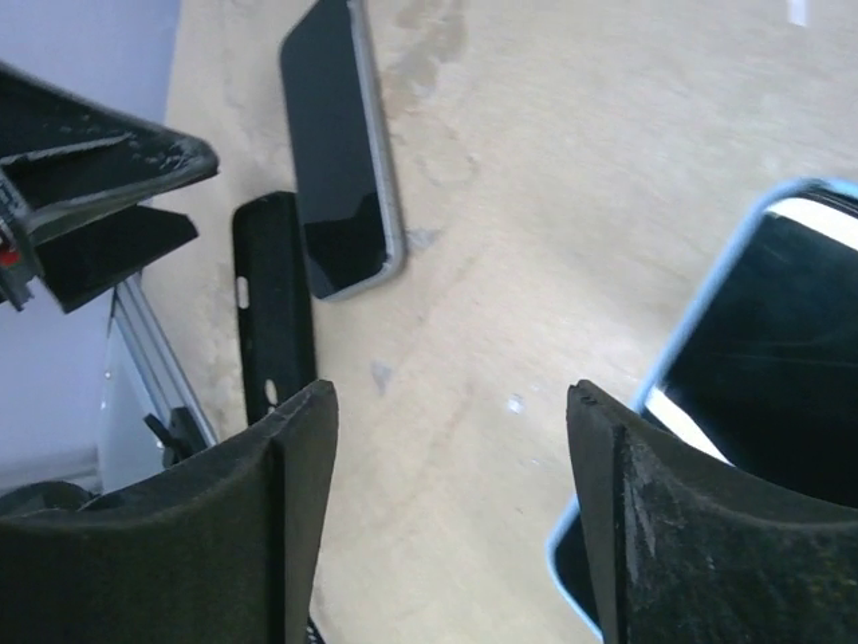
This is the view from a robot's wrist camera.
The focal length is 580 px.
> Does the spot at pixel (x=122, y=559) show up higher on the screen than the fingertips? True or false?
False.
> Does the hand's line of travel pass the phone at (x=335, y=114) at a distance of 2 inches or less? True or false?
false
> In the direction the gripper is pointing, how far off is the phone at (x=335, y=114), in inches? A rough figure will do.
It's 7 inches.
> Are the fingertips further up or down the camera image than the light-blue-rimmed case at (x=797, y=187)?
In the camera image, the fingertips appear further down.
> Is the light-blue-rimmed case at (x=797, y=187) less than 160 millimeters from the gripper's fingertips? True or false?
true
